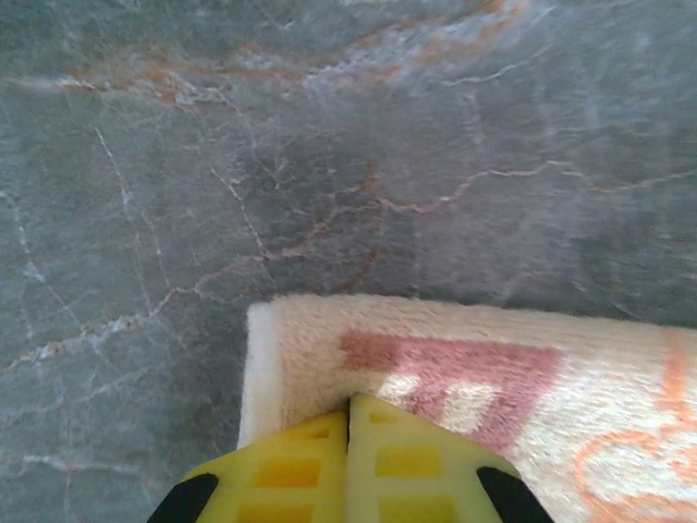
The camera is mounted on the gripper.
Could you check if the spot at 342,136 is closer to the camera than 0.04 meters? no
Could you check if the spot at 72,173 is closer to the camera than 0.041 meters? no
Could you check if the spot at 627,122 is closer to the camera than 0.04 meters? no
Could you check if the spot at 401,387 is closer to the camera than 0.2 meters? yes
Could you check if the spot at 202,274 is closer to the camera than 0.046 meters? no
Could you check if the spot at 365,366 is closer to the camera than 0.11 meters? yes
